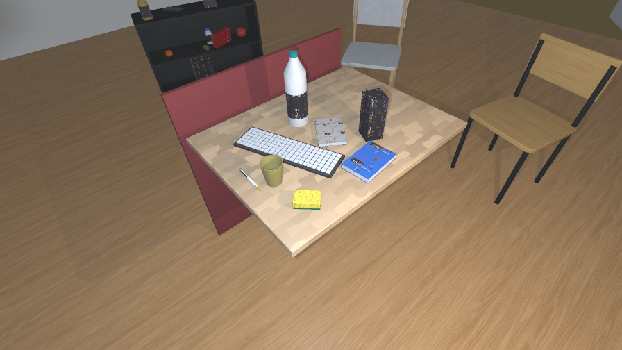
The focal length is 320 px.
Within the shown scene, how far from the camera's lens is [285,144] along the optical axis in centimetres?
126.6

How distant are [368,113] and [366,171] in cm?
22.4

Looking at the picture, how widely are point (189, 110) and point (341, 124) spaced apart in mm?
649

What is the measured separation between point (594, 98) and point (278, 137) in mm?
1690

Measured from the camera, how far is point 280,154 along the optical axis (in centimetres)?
122.0

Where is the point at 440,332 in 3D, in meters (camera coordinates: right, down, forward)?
(0.606, 0.739, 1.486)

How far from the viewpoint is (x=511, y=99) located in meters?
2.027

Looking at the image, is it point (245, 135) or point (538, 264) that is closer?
point (245, 135)

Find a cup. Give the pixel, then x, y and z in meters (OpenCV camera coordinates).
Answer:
[272, 164], at (-0.137, -0.038, 1.127)

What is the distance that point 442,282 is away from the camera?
165.8 cm

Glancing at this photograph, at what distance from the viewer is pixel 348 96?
5.017 feet

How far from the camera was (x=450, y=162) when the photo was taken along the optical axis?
2297 mm

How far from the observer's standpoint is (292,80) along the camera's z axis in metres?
1.214

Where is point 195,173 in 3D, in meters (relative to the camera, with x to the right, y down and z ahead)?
(-0.563, -0.008, 1.545)

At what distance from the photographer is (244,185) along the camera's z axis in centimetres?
113.5

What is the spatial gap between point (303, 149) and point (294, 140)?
0.224 ft

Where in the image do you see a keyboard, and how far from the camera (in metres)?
(291, 151), 1.230 metres

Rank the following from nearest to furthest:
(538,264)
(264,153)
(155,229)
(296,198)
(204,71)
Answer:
(296,198)
(264,153)
(538,264)
(155,229)
(204,71)

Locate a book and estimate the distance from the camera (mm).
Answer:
(368, 161), 1170 mm

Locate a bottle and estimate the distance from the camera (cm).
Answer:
(296, 91), 124.7 cm

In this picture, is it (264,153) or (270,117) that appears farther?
(270,117)
